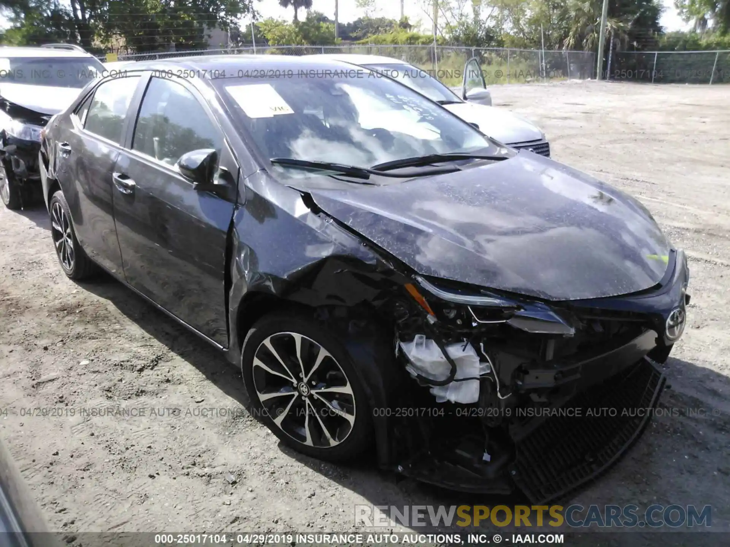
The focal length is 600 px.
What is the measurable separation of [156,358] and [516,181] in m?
2.48

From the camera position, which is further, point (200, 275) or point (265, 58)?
point (265, 58)

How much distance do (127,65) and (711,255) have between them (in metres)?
5.06

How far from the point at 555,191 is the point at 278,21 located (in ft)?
180

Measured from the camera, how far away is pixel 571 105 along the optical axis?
18.5 m

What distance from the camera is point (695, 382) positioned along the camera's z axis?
137 inches

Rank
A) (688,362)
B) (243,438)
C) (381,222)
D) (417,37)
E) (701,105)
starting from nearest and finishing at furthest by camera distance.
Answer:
(381,222)
(243,438)
(688,362)
(701,105)
(417,37)

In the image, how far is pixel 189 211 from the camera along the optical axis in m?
3.17

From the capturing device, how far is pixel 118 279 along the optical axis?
4172 mm

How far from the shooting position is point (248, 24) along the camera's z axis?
40.7m

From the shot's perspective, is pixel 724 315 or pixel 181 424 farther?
pixel 724 315

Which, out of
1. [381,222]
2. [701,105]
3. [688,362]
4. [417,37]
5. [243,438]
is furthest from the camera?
[417,37]

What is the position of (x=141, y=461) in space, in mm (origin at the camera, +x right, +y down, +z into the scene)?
(-1097, 923, 2961)

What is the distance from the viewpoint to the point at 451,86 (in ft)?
89.6

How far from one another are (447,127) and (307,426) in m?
2.12

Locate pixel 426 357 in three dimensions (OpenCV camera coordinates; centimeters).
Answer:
(24, 34, 240)

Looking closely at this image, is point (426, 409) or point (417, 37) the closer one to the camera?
point (426, 409)

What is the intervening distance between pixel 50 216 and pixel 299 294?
138 inches

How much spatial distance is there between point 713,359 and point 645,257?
1.47m

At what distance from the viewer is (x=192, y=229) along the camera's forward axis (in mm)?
3150

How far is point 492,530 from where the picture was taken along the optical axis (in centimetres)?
250

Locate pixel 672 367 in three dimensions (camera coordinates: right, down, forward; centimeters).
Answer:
(186, 57, 365)

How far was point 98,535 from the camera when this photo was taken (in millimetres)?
2523
